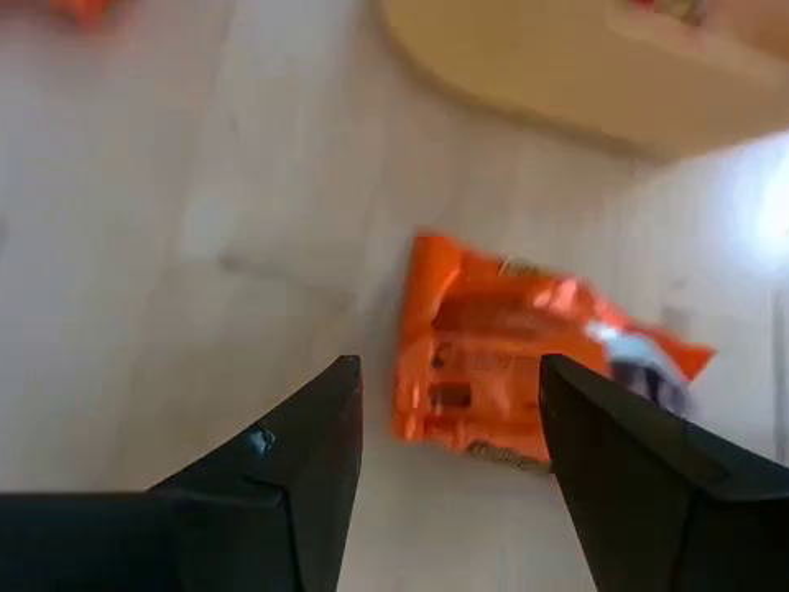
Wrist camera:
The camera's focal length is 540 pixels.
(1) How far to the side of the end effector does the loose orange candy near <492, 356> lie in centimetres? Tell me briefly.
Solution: Should be 0.7 centimetres right.
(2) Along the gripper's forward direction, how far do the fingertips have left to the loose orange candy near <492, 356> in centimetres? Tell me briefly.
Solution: 1.3 centimetres from the fingertips.
